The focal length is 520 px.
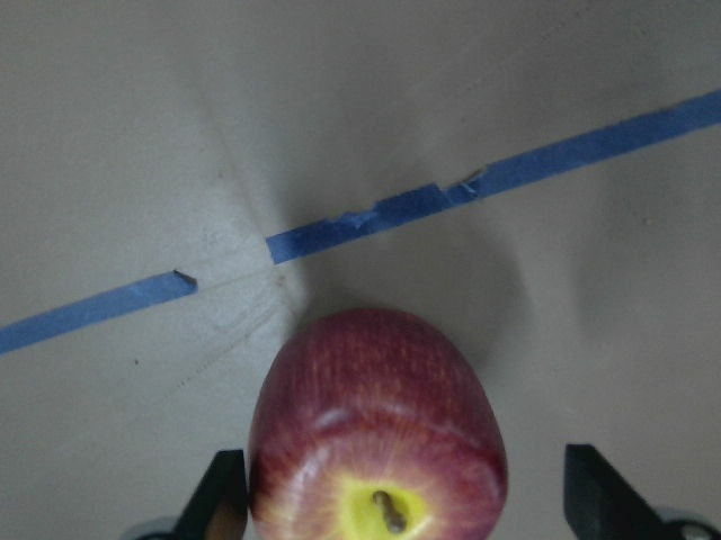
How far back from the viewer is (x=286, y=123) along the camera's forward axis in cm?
15.9

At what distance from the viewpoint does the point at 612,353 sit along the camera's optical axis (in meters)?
0.19

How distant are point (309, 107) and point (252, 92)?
17 mm

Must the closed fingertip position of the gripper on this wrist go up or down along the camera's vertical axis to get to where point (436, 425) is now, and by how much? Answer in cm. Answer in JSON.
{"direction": "up", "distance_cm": 2.0}

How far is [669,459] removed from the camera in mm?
205

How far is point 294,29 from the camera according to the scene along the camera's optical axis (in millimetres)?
149

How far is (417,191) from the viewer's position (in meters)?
0.17

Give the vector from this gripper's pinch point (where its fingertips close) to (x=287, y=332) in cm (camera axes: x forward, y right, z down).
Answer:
(2.8, -3.9, -3.5)

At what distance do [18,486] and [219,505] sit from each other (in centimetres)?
15.9

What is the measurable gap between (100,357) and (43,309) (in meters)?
0.03

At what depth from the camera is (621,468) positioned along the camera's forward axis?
0.680ft

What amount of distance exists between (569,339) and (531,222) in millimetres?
47

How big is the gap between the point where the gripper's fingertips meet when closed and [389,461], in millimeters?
35

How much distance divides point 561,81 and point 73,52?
14.3 cm

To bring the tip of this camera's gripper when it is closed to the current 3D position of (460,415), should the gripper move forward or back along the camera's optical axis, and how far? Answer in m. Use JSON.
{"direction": "back", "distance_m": 0.029}

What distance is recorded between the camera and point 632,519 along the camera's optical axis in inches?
4.32

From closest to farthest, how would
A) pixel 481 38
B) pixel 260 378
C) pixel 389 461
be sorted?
pixel 389 461 → pixel 481 38 → pixel 260 378

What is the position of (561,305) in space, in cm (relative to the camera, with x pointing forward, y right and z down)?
(18.0, 6.8, 1.2)

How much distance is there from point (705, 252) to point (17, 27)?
224 mm

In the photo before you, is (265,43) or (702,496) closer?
(265,43)

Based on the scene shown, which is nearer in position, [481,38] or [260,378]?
[481,38]

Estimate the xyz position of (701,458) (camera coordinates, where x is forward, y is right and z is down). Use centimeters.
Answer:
(20.4, 13.3, 7.4)

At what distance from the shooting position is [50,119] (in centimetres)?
16.1

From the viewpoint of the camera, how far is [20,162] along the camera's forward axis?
0.17 meters

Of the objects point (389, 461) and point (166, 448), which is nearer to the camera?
point (389, 461)

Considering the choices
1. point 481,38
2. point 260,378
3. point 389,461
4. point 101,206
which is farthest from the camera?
point 260,378

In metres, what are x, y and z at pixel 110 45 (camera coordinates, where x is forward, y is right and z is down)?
(0.153, -0.074, -0.066)
